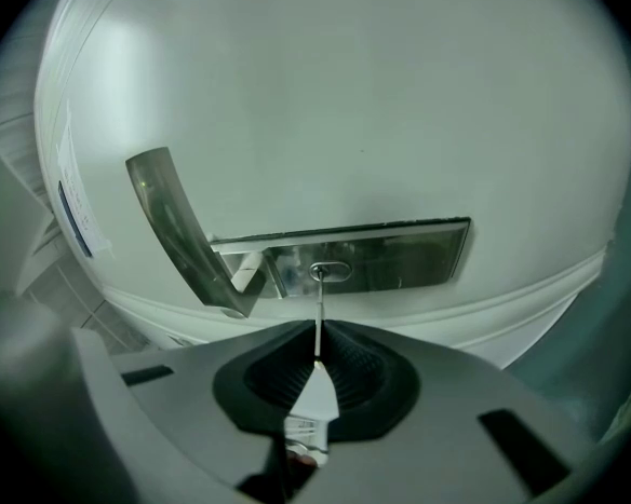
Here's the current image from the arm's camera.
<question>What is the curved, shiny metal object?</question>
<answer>A door handle</answer>
<question>How much distance lies between the keyhole at x=330, y=271 and the spot at pixel x=399, y=267, point to point? I need it in cm. Leave out the unit.</question>
<answer>6.1</answer>
<question>Guess how far the spot at pixel x=281, y=274 is from the lens. I need it in cm. Leave out the unit.</question>
<answer>14.7</answer>
<question>Give me the depth of the keyhole at x=330, y=271. I need it in cm. Leave out the unit.</question>
<answer>14.1</answer>
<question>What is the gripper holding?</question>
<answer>A key</answer>
<question>Say how far the spot at pixel x=374, y=155 is from the spot at pixel x=435, y=233. I need it in cm. Leave out the unit.</question>
<answer>7.8</answer>
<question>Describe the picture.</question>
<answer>A gripper holds a key at the lock of a pale door with a shiny metal handle and plate.</answer>
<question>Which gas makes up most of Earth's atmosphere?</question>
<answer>Nitrogen</answer>
